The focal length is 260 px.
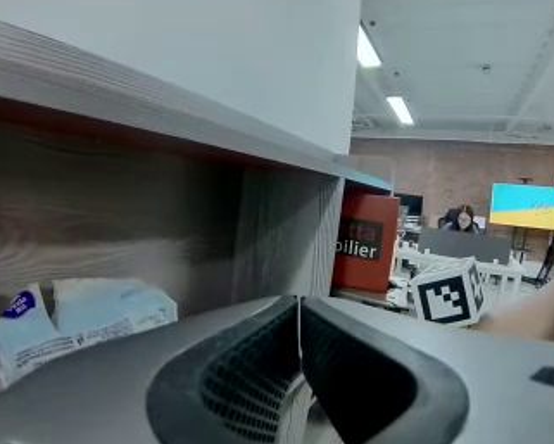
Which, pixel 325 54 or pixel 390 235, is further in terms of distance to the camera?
pixel 325 54

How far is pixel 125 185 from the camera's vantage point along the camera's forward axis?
8.46 inches

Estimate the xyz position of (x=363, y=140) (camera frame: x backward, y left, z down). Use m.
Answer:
(-4.888, -1.740, -1.609)

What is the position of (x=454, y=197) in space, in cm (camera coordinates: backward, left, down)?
(-414.3, -322.6, -34.0)

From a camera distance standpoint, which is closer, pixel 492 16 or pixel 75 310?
pixel 75 310

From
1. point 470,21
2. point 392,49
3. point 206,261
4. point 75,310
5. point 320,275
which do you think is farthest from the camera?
point 392,49

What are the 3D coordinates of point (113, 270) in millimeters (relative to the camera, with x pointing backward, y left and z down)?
(-221, 147, 47)

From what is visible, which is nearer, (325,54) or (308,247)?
(308,247)

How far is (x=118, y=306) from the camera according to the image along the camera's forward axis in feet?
0.57

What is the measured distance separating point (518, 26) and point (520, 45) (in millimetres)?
345

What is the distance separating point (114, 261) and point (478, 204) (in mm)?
5189

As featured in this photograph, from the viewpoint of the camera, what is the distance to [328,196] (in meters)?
0.26

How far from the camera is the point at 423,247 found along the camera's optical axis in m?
2.18

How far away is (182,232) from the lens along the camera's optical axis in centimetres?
27.5

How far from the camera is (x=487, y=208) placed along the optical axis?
375.9cm

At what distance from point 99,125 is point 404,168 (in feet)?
17.34

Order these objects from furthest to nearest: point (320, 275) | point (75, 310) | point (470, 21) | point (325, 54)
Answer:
point (470, 21), point (325, 54), point (320, 275), point (75, 310)

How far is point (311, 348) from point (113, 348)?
0.08 meters

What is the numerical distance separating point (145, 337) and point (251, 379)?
3.9 centimetres

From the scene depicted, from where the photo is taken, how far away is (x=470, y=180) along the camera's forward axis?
155.35 inches

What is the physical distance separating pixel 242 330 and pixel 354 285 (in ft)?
0.97

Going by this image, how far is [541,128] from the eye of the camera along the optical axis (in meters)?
2.98

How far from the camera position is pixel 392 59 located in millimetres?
2560
